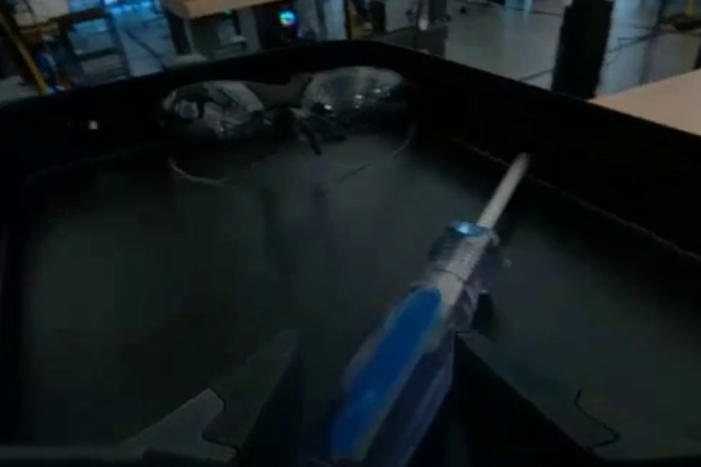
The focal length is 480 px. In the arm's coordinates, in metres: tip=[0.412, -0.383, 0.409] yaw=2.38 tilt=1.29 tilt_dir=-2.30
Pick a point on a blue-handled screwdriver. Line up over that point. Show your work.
Blue-handled screwdriver: pixel (393, 373)
Where the gripper would land: (377, 366)
Error right in the picture: about 0.003 m
Error up in the picture: about -0.002 m
Picture right, in the arm's axes = (cos(yaw), sin(yaw)) = (cos(2.38), sin(2.38)) = (-0.724, 0.690)
Picture up, in the arm's axes = (-sin(yaw), cos(yaw)) = (-0.690, -0.724)
Move = error right * picture right + error up * picture up = 0.003 * (-0.724, 0.690) + (-0.002) * (-0.690, -0.724) = (-0.001, 0.004) m
Target = tip + move = (0.412, -0.383) + (-0.001, 0.004) = (0.411, -0.379) m
Distance to move = sqrt((-0.001)^2 + 0.004^2) = 0.004 m
Already lined up (within 0.02 m)? 0.004 < 0.02, so yes
